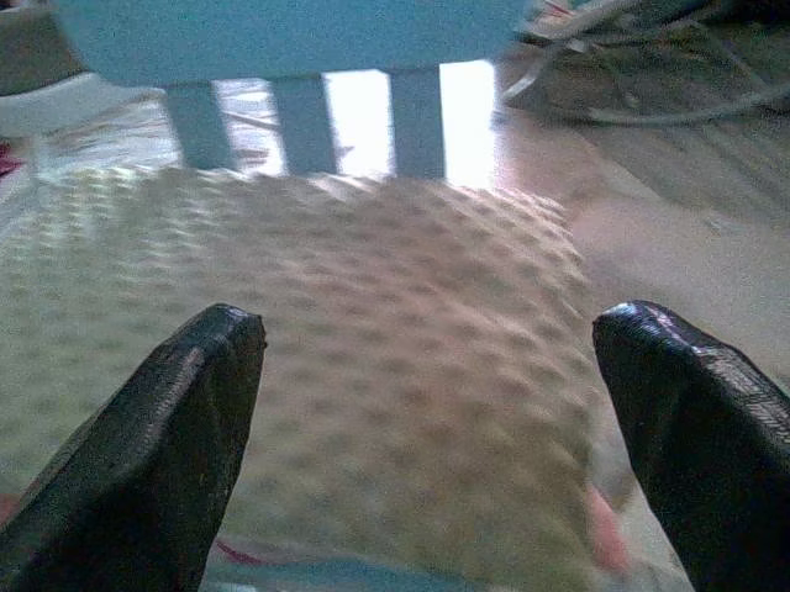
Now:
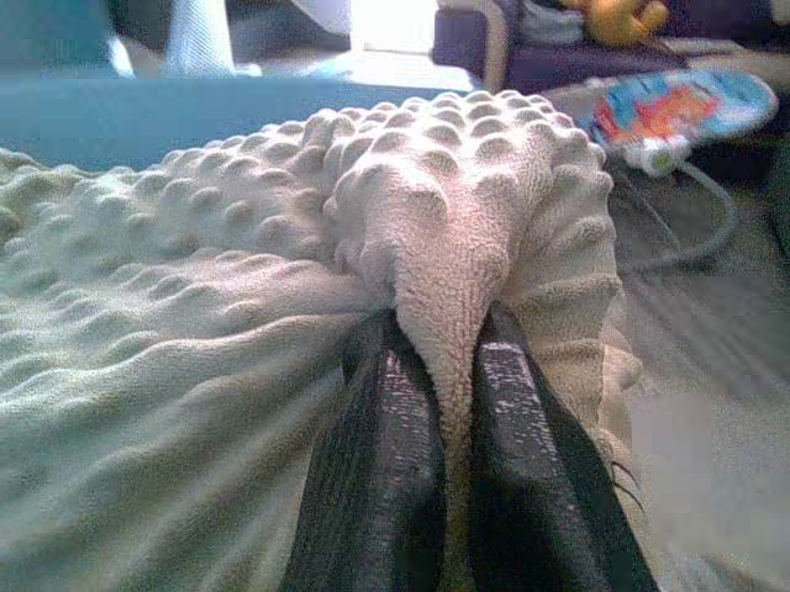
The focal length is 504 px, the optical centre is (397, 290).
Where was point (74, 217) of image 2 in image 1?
out of view
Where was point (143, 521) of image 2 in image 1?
out of view
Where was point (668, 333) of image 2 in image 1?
[745, 176]
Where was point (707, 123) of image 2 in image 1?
out of view
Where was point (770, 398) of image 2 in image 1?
out of view
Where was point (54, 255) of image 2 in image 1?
out of view
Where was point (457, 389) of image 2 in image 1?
out of view
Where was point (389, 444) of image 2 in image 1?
moved
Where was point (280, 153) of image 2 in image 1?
out of view
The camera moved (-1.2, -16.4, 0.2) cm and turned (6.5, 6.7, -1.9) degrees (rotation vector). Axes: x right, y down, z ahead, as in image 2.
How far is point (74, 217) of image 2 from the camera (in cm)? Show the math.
Match in image 1: out of view, so can't triangulate
Depth: about 16.2 cm
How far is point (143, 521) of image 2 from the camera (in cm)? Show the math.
Match in image 1: out of view, so can't triangulate
Depth: about 7.8 cm
